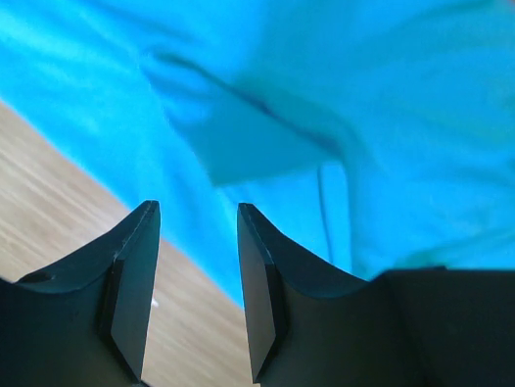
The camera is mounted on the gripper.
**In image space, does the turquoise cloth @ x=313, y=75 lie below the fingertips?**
No.

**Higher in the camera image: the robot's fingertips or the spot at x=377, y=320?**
In the camera image, the robot's fingertips appear higher than the spot at x=377, y=320.

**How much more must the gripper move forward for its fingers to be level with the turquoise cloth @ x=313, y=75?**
That'd be 6.0 centimetres.

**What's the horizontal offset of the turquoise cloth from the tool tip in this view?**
Maybe 5.3 centimetres right.

